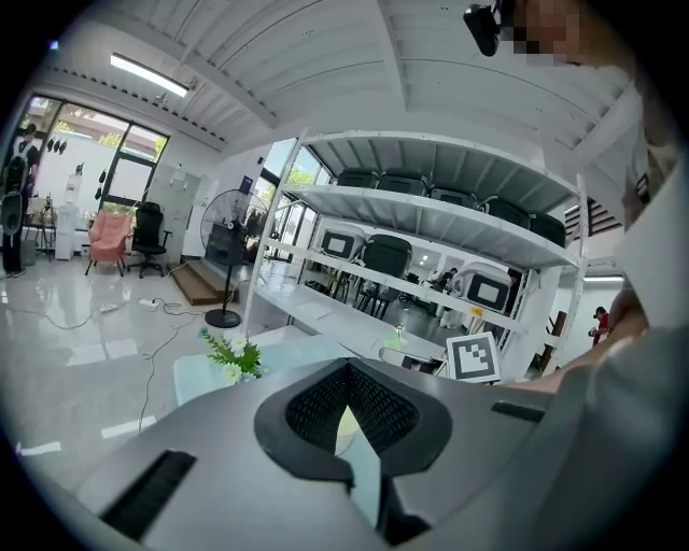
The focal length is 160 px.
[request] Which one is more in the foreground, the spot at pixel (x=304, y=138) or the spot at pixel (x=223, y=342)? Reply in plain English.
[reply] The spot at pixel (x=223, y=342) is closer to the camera.
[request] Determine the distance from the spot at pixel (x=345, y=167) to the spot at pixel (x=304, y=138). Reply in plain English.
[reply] Estimated: 44.6 centimeters.
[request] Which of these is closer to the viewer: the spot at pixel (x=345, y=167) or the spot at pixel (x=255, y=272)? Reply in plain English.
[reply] Looks like the spot at pixel (x=255, y=272).
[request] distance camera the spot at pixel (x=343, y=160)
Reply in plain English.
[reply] It's 124.2 centimeters away.
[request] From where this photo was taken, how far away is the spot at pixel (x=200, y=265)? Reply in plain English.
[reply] 256.2 centimeters.
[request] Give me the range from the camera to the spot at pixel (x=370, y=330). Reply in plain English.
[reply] About 107.5 centimeters.
